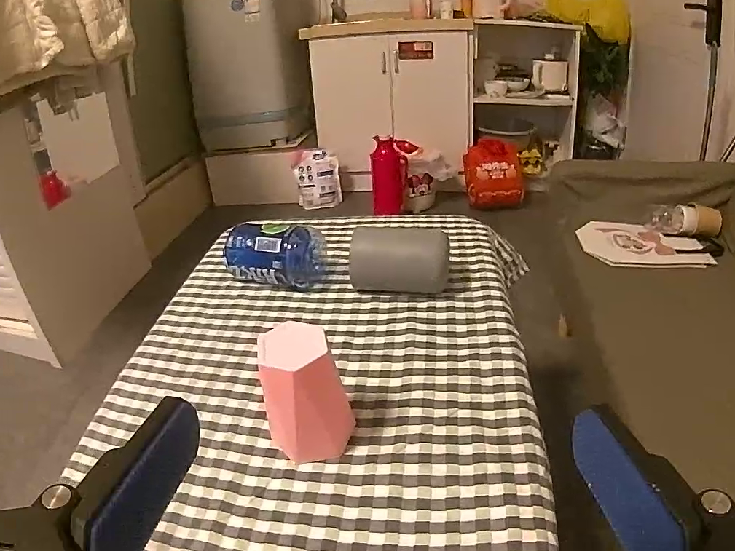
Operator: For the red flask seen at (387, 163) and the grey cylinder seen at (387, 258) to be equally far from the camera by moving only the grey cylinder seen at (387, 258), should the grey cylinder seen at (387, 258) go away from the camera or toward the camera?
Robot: away from the camera
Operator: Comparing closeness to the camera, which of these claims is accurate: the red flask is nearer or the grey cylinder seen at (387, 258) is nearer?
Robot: the grey cylinder is nearer
